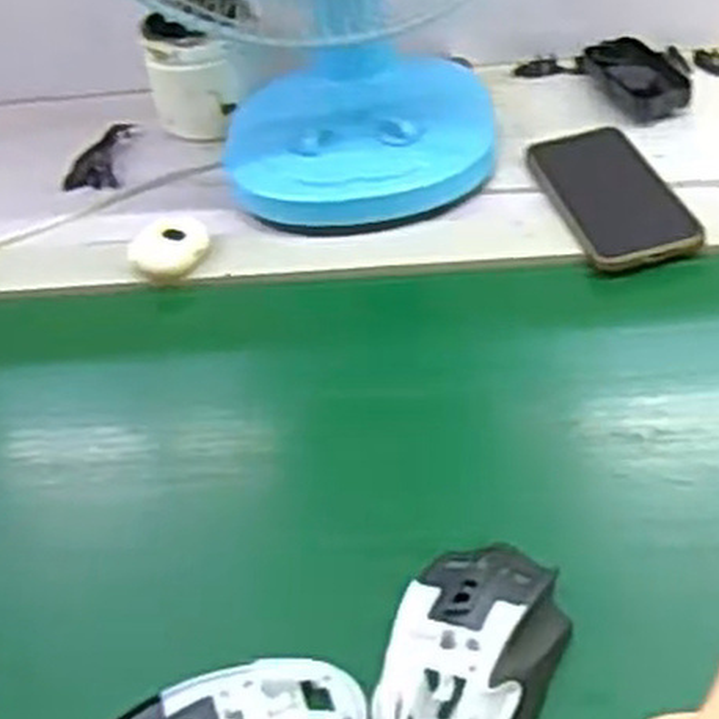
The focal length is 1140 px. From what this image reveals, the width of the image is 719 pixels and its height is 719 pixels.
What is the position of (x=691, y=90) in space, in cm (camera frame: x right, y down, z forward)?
(25.8, -20.9, 84.7)

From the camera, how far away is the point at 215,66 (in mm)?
893

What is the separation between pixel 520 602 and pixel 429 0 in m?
0.404

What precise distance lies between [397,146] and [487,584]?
0.360m

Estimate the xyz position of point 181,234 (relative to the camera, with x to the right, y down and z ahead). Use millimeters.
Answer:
(-120, -86, 786)

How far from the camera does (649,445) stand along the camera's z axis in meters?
0.601

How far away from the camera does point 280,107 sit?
84.3 centimetres

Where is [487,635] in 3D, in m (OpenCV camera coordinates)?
(0.055, 0.115, 0.497)

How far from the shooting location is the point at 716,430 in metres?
0.596

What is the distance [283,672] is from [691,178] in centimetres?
43.5

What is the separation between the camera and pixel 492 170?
0.811 metres

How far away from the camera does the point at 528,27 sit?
3.200ft

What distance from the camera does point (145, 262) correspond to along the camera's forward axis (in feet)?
2.547

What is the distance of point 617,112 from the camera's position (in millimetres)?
840

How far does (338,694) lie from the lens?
521 mm
